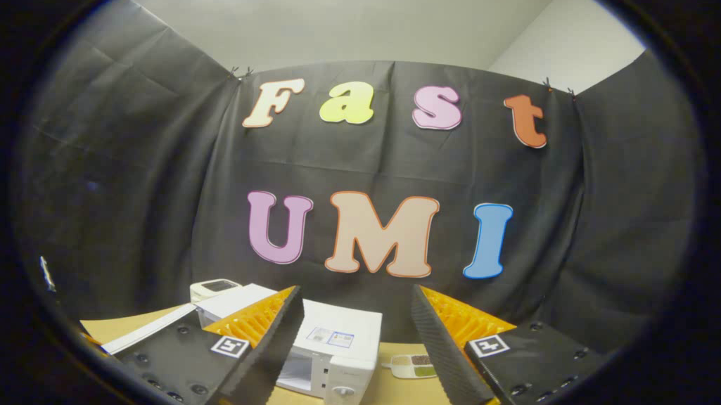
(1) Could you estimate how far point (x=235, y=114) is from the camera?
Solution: It's 94.9 centimeters away.
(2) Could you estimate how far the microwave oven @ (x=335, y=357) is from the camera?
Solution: It's 32.2 centimeters away.
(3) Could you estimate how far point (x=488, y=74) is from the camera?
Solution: It's 74.5 centimeters away.
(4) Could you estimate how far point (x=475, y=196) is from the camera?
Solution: It's 71.6 centimeters away.
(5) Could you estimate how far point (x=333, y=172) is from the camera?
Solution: It's 81.3 centimeters away.
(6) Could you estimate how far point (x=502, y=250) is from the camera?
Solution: It's 68.1 centimeters away.
